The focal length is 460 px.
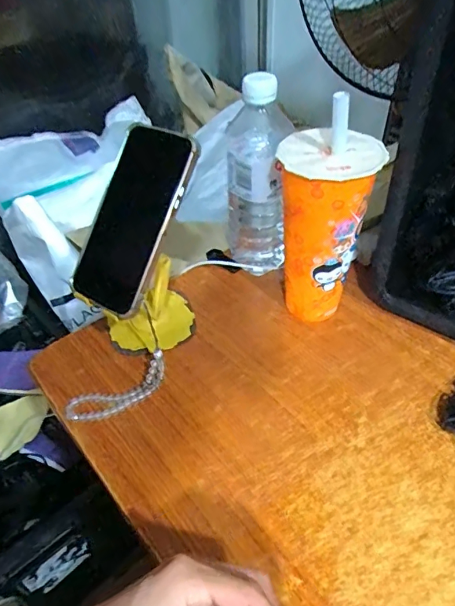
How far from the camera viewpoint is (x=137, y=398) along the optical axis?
42.0 cm

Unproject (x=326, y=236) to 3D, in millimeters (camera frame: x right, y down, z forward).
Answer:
(87, -58, 401)

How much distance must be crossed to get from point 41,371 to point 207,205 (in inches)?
30.92

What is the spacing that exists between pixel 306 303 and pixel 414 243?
0.382 ft

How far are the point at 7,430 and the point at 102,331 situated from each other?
427 millimetres

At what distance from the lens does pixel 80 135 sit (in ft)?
3.313

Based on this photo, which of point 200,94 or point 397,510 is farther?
point 200,94

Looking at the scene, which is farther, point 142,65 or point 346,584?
point 142,65

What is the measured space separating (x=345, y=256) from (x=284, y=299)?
10.1 cm

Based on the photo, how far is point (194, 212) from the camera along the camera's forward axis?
1.158 meters

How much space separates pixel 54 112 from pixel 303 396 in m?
1.188

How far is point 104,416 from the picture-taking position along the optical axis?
410 millimetres

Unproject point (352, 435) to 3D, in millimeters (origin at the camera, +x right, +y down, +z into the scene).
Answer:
(106, 112, 388)

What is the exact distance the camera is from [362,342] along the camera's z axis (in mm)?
462

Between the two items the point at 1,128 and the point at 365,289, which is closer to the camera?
the point at 365,289

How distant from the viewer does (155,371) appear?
432 mm

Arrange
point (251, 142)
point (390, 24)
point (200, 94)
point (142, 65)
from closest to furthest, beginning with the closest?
point (251, 142)
point (390, 24)
point (200, 94)
point (142, 65)

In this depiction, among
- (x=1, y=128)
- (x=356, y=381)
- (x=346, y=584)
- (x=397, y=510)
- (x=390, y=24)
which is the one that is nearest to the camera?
(x=346, y=584)

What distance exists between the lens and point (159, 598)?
9.17 inches

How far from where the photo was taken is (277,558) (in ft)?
1.060

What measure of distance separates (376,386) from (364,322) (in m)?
0.082

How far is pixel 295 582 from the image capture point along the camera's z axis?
310 mm

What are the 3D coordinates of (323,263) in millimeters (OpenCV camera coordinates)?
(89, -36, 424)
